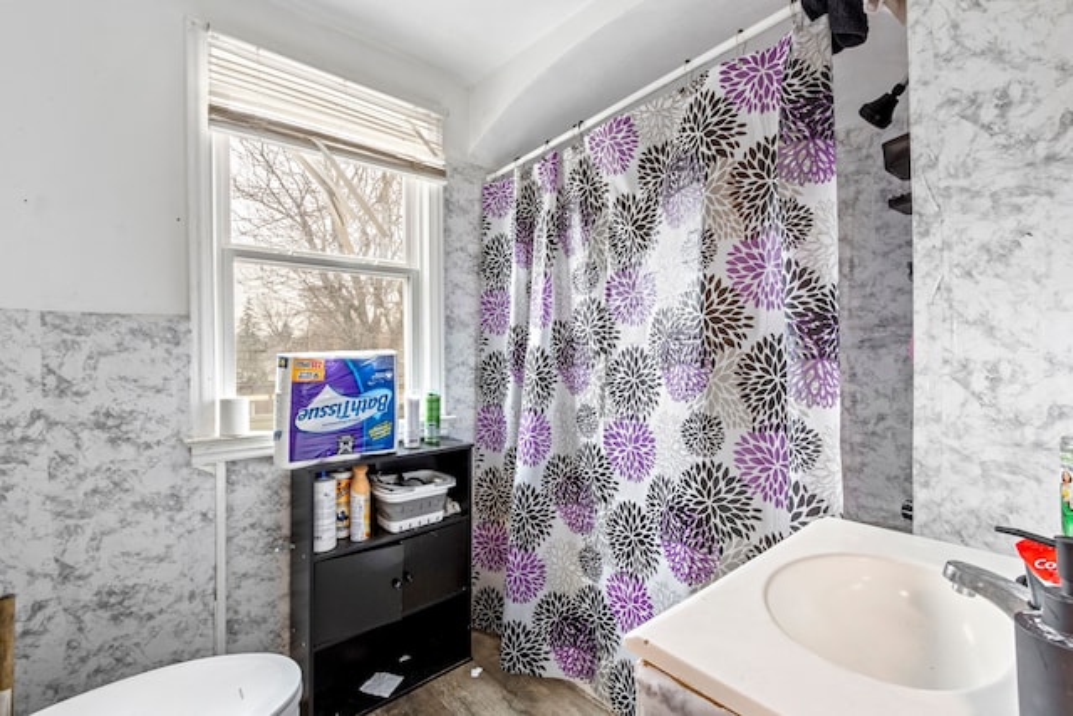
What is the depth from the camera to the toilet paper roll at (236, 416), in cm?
144.5
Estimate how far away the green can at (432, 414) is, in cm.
184.6
